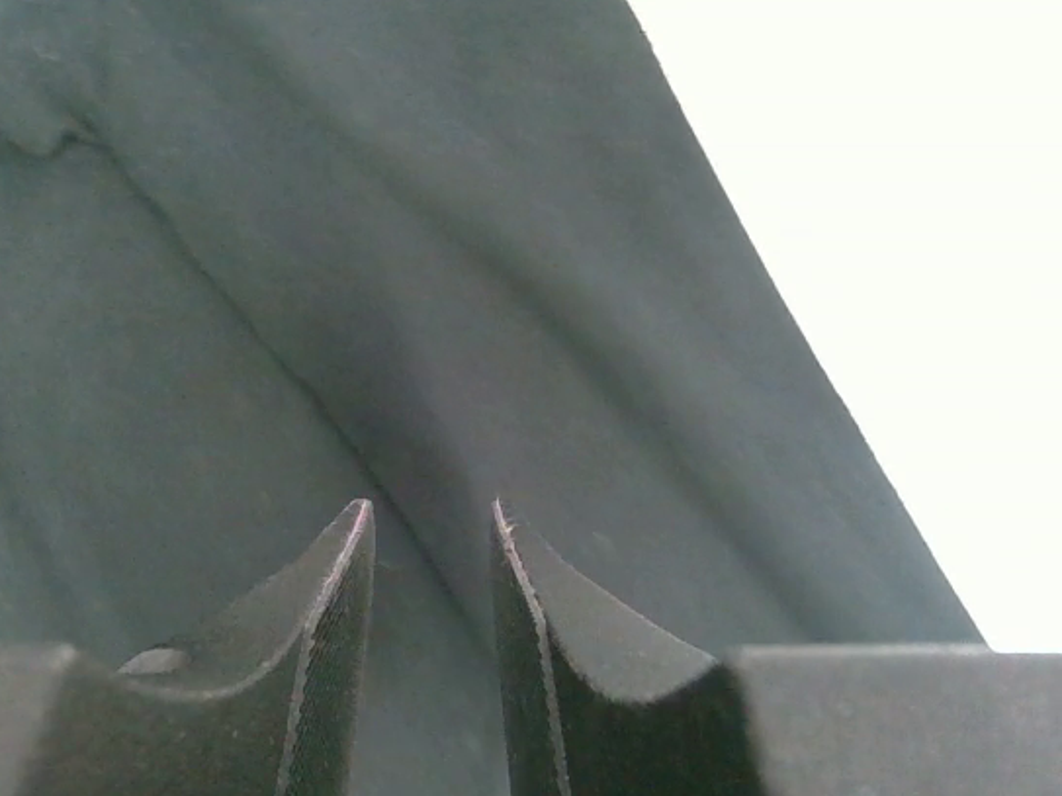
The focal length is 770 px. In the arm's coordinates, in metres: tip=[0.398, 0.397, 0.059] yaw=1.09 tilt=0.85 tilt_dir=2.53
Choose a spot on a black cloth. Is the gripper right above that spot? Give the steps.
Black cloth: pixel (212, 241)
Spot straight below the gripper: (408, 491)
Offset right in the picture ≈ -0.047 m
Offset up in the picture ≈ 0.059 m
Picture right, in the arm's axes = (cos(yaw), sin(yaw)) = (cos(1.09), sin(1.09)) = (0.462, 0.887)
Picture up, in the arm's axes = (-sin(yaw), cos(yaw)) = (-0.887, 0.462)
Move = offset right · picture right + offset up · picture up = -0.047 · (0.462, 0.887) + 0.059 · (-0.887, 0.462) = (-0.074, -0.014) m
Goal = tip + move = (0.398, 0.397) + (-0.074, -0.014) = (0.324, 0.383) m
Length of the move = √((-0.074)² + (-0.014)²) = 0.075 m
Lined up (within 0.02 m)? 0.075 ≥ 0.02, so no
